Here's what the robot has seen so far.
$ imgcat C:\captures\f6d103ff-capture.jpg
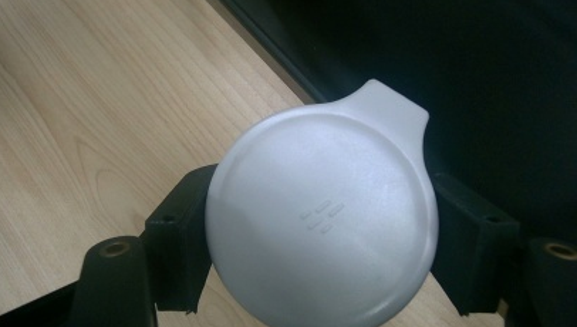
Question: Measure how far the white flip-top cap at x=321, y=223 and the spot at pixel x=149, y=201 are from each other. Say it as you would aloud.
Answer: Twenty-six centimetres.

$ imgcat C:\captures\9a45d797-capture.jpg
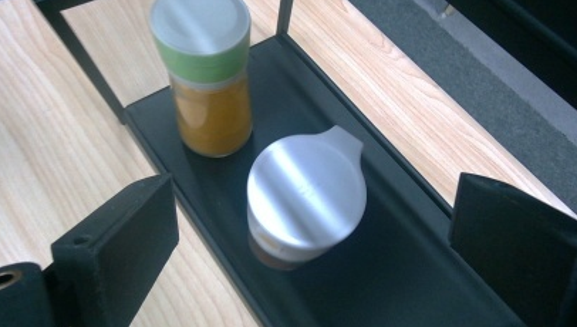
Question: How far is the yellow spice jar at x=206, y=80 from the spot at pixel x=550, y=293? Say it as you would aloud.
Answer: Twenty-five centimetres.

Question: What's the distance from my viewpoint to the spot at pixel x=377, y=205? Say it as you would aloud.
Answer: Thirty-five centimetres.

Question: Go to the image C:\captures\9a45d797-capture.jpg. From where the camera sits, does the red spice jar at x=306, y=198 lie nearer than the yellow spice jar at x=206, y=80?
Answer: Yes.

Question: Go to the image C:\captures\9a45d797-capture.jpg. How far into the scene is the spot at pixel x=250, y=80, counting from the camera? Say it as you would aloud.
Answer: Forty-one centimetres.

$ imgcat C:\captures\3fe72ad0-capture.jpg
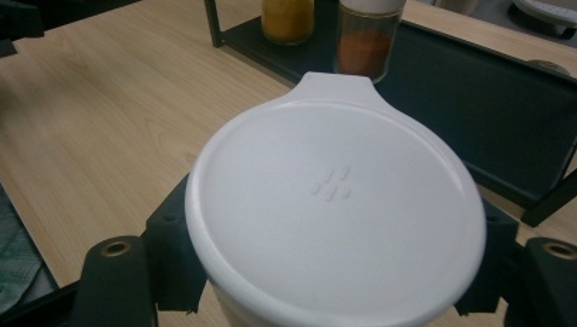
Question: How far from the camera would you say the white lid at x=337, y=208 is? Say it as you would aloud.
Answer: Seven centimetres.

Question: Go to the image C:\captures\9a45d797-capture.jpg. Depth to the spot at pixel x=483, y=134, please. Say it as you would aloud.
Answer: Forty-three centimetres.

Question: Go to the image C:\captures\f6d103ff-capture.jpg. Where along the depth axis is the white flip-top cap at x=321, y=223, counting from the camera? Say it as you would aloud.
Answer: Eight centimetres.

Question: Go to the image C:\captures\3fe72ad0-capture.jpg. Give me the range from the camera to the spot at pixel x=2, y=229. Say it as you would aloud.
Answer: Thirty centimetres.

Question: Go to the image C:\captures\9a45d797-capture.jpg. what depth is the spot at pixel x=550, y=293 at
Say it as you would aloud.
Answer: Seven centimetres.

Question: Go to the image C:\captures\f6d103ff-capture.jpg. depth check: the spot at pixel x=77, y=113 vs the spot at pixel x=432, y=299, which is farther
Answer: The spot at pixel x=77, y=113.

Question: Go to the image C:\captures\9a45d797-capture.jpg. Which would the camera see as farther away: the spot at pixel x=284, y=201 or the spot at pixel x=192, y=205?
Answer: The spot at pixel x=192, y=205.

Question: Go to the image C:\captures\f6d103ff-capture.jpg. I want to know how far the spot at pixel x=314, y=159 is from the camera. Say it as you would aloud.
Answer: Eight centimetres.

